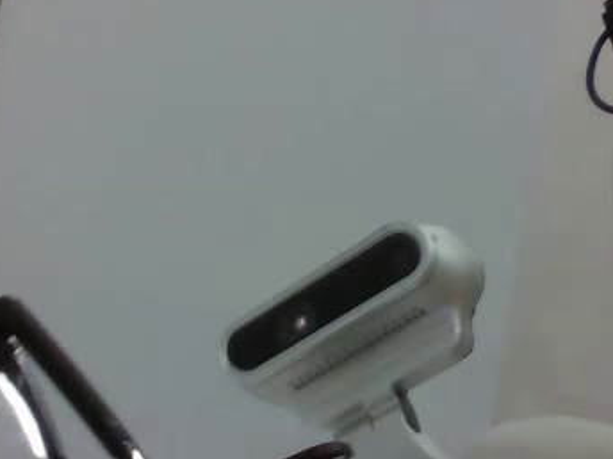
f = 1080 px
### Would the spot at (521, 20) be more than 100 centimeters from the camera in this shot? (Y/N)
N.

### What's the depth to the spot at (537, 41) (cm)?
75.0 centimeters.

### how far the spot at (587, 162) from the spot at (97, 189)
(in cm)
128.2 centimeters.

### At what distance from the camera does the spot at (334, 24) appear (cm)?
74.7 centimeters.

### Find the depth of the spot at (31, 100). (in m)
0.737 meters.

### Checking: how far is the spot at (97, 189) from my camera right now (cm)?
72.7 centimeters.

